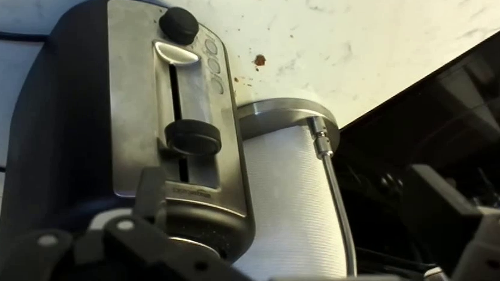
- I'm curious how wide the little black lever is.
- 0.9 in
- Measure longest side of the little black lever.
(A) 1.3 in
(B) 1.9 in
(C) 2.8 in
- A
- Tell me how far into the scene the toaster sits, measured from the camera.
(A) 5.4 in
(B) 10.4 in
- B
